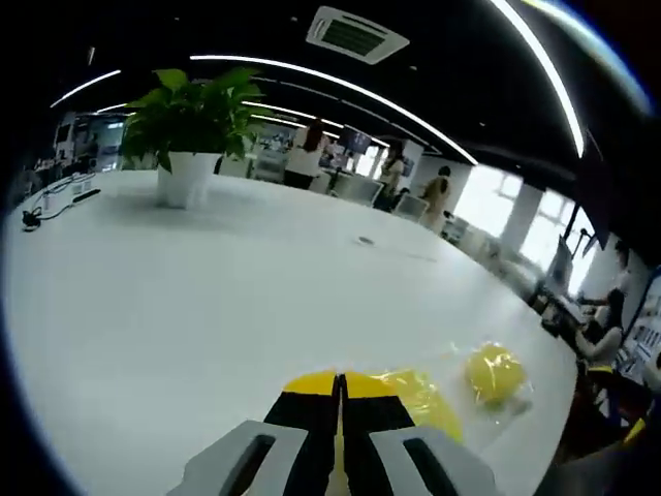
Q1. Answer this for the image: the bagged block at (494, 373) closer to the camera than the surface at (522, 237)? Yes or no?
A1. yes

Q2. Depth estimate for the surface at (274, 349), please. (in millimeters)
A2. 180

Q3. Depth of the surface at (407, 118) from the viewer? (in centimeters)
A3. 406.6

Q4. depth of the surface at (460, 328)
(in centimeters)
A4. 31.8

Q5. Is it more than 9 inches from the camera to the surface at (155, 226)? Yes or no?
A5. yes

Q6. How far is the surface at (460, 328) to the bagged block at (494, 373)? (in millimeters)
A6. 147

